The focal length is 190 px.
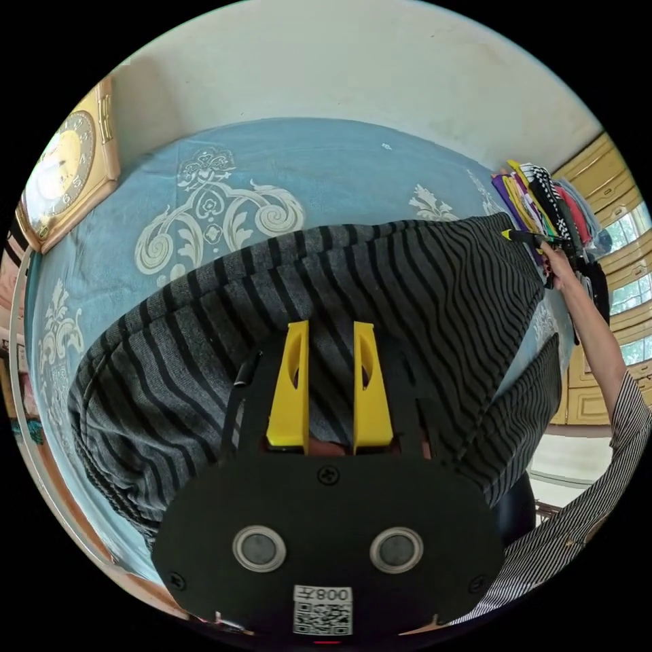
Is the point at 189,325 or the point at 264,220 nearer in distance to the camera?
the point at 189,325

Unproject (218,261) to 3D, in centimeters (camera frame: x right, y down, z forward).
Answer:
(-11.7, -7.4, 17.8)

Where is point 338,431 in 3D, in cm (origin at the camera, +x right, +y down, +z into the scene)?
(1.3, 11.5, 20.1)

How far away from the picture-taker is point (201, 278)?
0.567 feet

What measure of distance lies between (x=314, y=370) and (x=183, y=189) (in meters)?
0.387

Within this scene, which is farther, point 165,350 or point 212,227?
point 212,227

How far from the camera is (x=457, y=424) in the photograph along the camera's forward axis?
234 mm

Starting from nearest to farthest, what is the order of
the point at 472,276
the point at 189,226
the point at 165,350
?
the point at 165,350 → the point at 189,226 → the point at 472,276

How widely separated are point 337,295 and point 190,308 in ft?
0.553

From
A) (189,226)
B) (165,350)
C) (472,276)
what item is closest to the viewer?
(165,350)

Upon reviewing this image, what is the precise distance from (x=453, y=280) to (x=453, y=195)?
334 mm

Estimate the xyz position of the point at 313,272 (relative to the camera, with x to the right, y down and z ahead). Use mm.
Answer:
(-17, -69, 220)

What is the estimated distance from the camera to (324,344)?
0.217m

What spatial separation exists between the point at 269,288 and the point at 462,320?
0.998ft

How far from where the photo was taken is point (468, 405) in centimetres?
24.4

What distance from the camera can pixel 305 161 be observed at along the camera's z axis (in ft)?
0.926

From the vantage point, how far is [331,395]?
20.9 centimetres

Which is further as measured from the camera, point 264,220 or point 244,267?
point 264,220

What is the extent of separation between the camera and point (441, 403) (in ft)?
0.777

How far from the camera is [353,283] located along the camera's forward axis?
0.234 metres

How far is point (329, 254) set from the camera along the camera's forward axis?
224 millimetres

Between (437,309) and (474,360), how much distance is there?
4.91 inches

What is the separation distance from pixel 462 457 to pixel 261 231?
484mm
